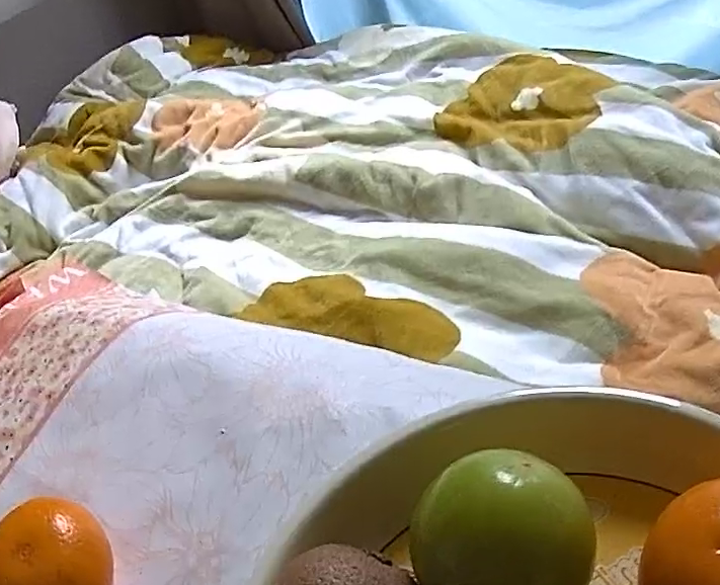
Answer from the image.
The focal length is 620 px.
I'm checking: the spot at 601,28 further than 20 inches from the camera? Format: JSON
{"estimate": true}

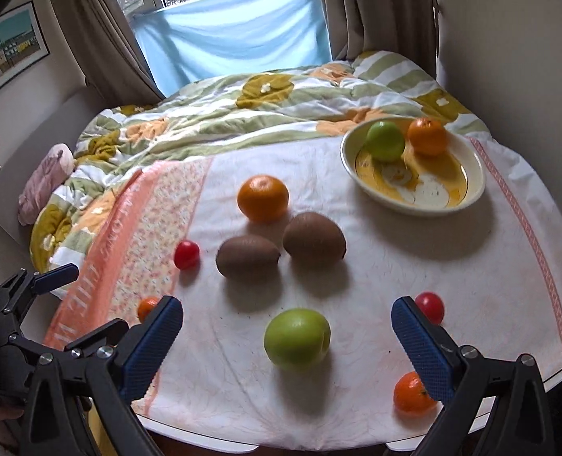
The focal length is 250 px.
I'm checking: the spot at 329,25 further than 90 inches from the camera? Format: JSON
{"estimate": false}

